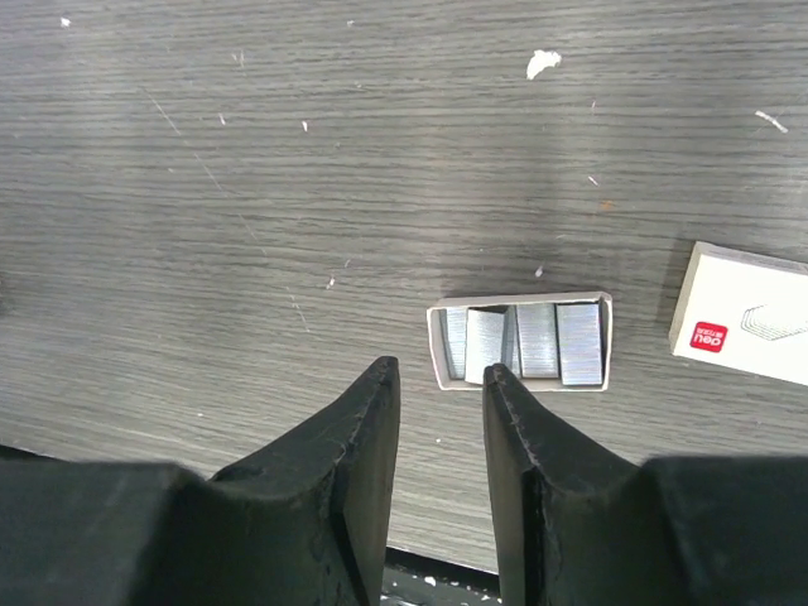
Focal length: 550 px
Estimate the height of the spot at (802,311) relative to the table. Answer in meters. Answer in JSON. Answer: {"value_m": 0.018}
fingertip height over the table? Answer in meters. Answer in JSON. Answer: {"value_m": 0.045}
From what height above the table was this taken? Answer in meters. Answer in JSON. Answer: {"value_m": 0.173}
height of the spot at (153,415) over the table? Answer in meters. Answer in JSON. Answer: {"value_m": 0.000}
